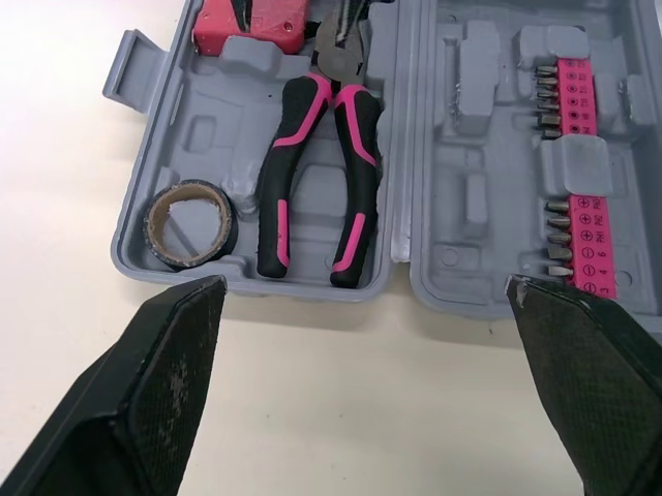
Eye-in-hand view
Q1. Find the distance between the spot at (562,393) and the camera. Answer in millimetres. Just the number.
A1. 77

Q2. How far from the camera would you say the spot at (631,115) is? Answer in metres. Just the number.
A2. 0.192

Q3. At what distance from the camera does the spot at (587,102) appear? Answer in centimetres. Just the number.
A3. 19.4

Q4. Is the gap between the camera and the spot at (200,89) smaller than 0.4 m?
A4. yes

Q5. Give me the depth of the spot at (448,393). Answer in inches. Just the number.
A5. 6.7

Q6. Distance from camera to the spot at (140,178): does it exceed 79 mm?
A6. yes

